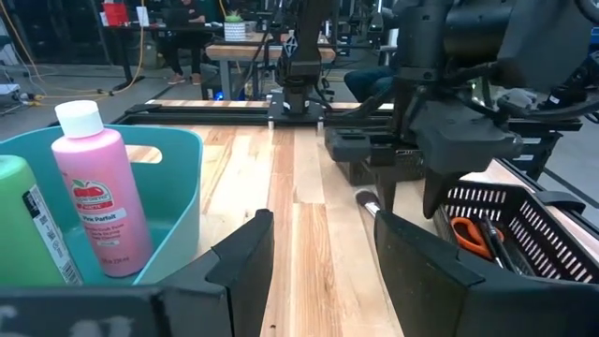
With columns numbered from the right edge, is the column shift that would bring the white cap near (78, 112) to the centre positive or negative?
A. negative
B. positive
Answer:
A
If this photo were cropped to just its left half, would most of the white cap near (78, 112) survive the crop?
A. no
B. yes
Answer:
B
